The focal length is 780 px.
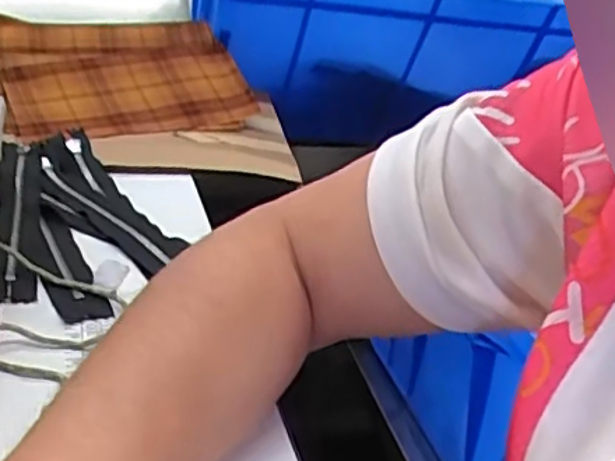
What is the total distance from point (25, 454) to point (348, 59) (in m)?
0.57

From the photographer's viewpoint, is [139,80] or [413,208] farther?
[139,80]

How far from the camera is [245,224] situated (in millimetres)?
348

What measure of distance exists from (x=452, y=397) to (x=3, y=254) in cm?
38.9

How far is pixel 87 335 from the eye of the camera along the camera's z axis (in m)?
0.37

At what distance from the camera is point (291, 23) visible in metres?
0.71

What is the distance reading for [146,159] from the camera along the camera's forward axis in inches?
21.98

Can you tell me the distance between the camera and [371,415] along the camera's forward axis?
1201mm

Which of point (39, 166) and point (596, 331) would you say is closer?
point (596, 331)

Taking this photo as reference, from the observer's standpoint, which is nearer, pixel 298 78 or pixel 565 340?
pixel 565 340

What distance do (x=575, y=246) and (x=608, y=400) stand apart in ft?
0.16

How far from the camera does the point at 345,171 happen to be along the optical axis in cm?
35.4

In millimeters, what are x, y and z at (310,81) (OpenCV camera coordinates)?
(3, -145, 763)

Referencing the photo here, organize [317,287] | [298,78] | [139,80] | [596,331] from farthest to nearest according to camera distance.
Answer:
[298,78] → [139,80] → [317,287] → [596,331]

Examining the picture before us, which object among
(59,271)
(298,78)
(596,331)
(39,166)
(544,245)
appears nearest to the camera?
(596,331)

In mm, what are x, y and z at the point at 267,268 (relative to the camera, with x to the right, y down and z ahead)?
(-16, 16, 316)

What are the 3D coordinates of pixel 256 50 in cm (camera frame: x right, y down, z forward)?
(-4.7, -16.6, 72.1)

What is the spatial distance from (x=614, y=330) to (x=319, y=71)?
54.9 cm

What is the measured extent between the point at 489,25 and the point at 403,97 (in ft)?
0.34

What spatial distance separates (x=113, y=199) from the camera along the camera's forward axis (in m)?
0.51

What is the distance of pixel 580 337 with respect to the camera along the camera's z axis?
0.25 meters

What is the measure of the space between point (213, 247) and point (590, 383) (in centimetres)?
15.9

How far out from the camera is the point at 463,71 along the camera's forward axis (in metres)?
0.77
